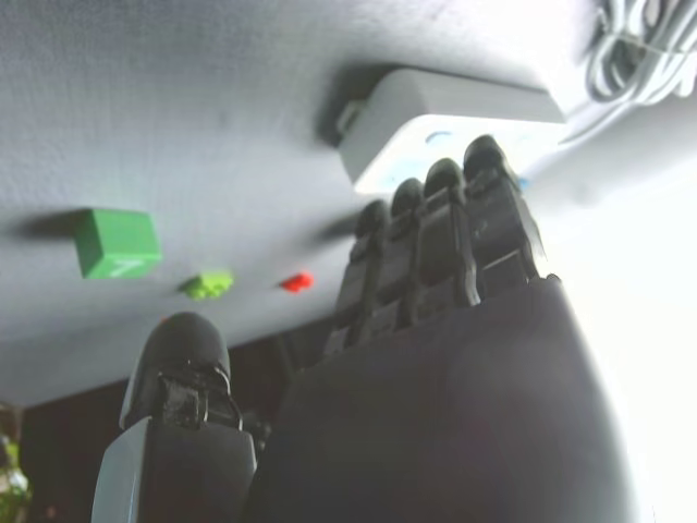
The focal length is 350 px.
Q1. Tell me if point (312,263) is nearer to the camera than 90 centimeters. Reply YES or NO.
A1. YES.

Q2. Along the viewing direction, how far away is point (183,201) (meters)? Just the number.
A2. 0.193

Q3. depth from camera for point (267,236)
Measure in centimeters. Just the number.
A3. 28.5

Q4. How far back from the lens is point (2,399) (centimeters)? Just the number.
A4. 41.4

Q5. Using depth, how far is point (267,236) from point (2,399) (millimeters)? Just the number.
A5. 425

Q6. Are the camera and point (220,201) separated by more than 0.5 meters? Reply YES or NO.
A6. NO.

